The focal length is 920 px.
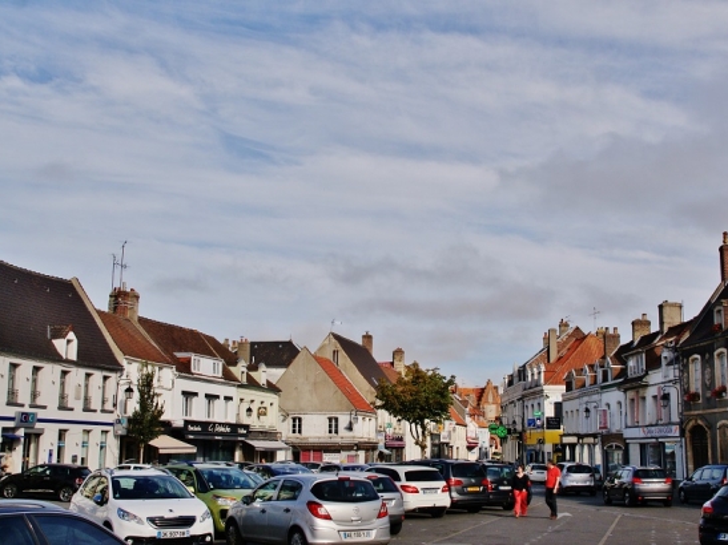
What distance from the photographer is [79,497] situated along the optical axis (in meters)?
18.7

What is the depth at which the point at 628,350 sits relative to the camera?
62.3m

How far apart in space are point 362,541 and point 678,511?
19.6 m

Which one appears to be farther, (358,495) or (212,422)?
(212,422)

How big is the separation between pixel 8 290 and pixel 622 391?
37.1 meters

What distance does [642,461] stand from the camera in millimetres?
54944

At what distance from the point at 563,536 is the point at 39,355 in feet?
95.6

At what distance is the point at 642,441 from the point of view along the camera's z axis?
2150 inches

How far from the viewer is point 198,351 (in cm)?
5945

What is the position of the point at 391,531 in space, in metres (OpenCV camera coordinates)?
(0.66, 6.10, 21.65)

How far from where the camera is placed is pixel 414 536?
22326mm

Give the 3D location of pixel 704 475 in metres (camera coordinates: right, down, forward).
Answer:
(13.20, 7.87, 35.06)

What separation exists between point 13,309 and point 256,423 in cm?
2306

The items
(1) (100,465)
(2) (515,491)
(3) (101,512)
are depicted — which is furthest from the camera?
(1) (100,465)

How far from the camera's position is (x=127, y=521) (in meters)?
16.8

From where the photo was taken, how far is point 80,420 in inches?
1793

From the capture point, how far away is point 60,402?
44.7 m

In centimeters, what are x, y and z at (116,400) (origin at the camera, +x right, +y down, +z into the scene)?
(-1301, 676, 4902)

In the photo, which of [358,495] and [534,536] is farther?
[534,536]

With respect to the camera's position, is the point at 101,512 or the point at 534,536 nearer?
the point at 101,512

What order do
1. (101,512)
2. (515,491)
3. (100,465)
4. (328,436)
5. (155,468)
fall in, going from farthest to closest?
(328,436)
(100,465)
(515,491)
(155,468)
(101,512)

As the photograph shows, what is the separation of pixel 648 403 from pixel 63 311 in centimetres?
3354

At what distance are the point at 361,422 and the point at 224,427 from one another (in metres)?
17.4
